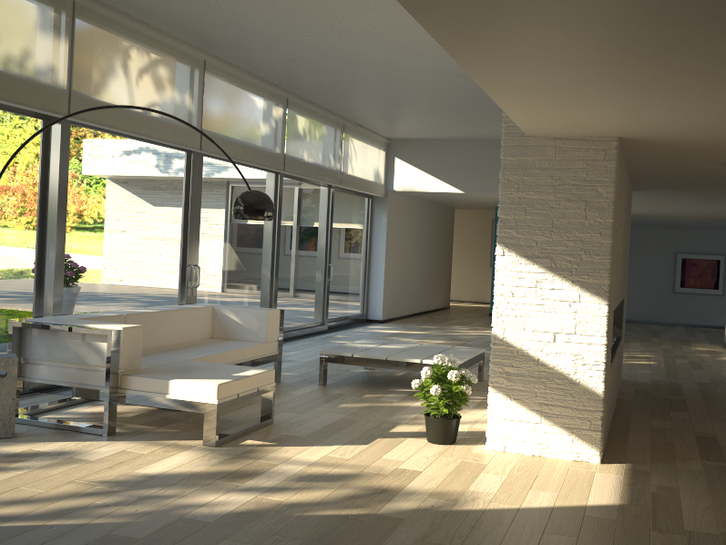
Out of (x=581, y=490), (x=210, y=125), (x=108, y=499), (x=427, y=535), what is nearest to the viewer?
(x=427, y=535)

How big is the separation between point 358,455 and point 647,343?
28.4 feet

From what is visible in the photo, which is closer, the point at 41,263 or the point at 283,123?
the point at 41,263

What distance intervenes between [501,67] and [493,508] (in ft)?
6.78

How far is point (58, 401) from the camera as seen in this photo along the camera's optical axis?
574 centimetres

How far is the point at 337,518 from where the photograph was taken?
3.64 meters

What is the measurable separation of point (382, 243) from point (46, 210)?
767cm

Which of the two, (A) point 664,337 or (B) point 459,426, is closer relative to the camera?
(B) point 459,426

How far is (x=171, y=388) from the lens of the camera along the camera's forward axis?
16.1 feet

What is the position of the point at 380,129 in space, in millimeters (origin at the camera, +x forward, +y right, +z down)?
(12336, 266, -2183)

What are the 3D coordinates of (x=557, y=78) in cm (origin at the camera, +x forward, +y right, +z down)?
(330, 81, -80)

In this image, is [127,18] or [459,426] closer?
[459,426]

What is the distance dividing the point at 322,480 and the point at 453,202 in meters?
11.8

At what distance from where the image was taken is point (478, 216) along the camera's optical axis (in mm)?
20165

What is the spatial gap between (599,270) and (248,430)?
2.40 metres

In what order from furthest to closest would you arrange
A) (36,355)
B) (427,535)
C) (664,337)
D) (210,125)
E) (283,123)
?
(664,337)
(283,123)
(210,125)
(36,355)
(427,535)

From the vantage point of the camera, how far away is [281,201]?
977cm

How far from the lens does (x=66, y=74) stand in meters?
6.13

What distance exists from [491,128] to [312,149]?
9.08ft

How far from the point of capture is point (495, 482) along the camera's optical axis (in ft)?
14.1

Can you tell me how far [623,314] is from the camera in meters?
7.81

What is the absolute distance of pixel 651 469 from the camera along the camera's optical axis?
4715mm

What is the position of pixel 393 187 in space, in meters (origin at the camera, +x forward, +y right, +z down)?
(13.29, 0.50, -1.41)
